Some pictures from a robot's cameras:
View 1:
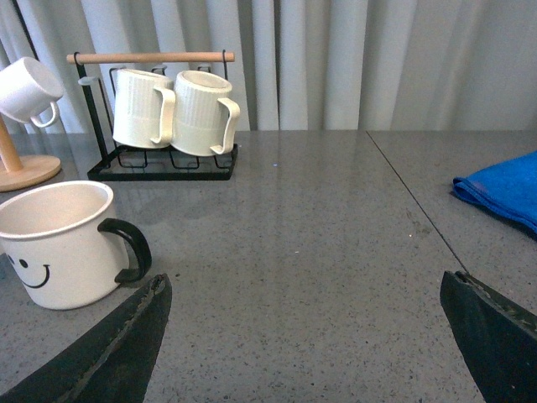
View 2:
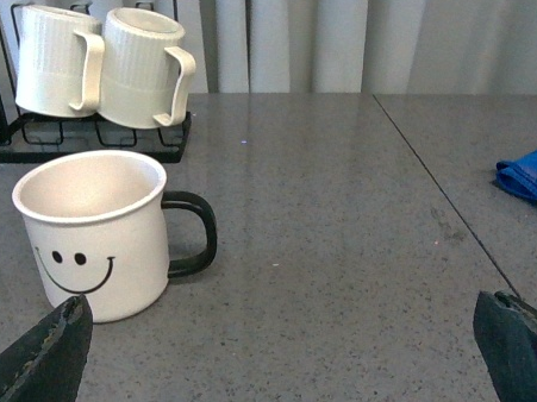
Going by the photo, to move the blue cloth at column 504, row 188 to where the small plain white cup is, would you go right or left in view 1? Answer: Left
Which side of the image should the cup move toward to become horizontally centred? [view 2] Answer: Right
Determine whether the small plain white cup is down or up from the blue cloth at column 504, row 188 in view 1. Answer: Up
